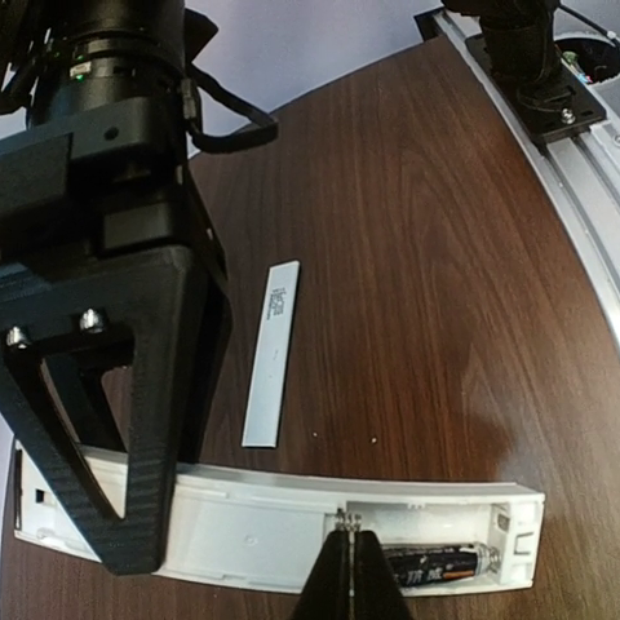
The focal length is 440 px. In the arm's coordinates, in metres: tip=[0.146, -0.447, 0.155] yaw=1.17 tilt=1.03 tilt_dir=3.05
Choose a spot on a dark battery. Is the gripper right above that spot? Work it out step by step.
Dark battery: pixel (416, 565)
Going straight down, the gripper lands at: (472, 547)
Error right in the picture ≈ 0.010 m, after correcting for the viewing angle (in raw pixels, the point is left of the landing spot)
Error up in the picture ≈ -0.005 m
Picture right, in the arm's axes = (cos(yaw), sin(yaw)) = (cos(1.17), sin(1.17)) = (0.390, 0.921)
Picture up, in the arm's axes = (-sin(yaw), cos(yaw)) = (-0.921, 0.390)
Move = error right × picture right + error up × picture up = 0.010 × (0.390, 0.921) + (-0.005) × (-0.921, 0.390) = (0.009, 0.007) m
Target = tip + move = (0.146, -0.447) + (0.009, 0.007) = (0.155, -0.440) m
Distance to move = √(0.009² + 0.007²) = 0.011 m
Lined up (within 0.02 m)? 0.011 < 0.02, so yes
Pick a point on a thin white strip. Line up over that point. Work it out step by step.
Thin white strip: pixel (261, 433)
Going straight down, the gripper lands at: (472, 547)
Error right in the picture ≈ -0.140 m
Error up in the picture ≈ 0.080 m
Picture right, in the arm's axes = (cos(yaw), sin(yaw)) = (cos(1.17), sin(1.17)) = (0.390, 0.921)
Picture up, in the arm's axes = (-sin(yaw), cos(yaw)) = (-0.921, 0.390)
Move = error right × picture right + error up × picture up = -0.140 × (0.390, 0.921) + 0.080 × (-0.921, 0.390) = (-0.128, -0.098) m
Target = tip + move = (0.146, -0.447) + (-0.128, -0.098) = (0.018, -0.545) m
Distance to move = √((-0.128)² + (-0.098)²) = 0.161 m
Lined up already (within 0.02 m)? 0.161 ≥ 0.02, so no
